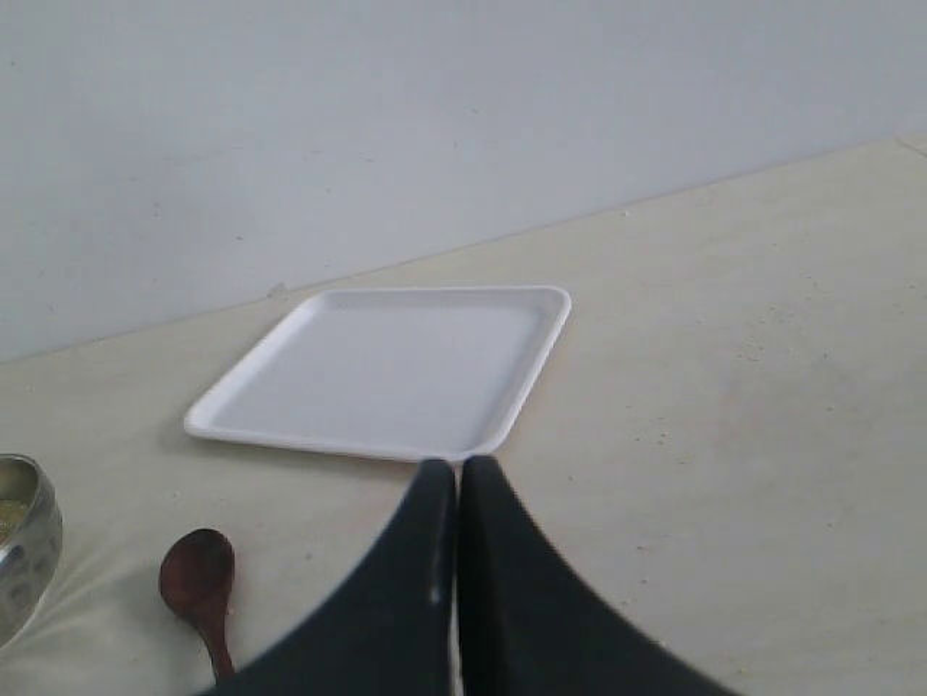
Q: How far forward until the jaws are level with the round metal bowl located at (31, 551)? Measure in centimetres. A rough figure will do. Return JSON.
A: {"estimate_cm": 23}
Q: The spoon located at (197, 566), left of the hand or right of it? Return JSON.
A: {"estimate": "left"}
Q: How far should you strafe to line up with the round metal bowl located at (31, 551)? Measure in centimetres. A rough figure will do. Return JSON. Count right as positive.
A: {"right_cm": -23}
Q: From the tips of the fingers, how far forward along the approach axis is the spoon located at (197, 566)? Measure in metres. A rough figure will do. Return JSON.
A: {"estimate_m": 0.22}
